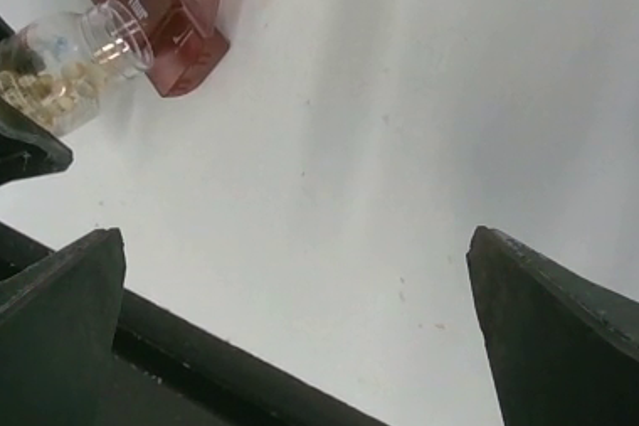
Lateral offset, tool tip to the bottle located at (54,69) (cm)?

Left: 10.4 cm

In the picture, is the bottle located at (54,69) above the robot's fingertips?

Yes

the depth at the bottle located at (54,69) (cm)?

~28.2 cm

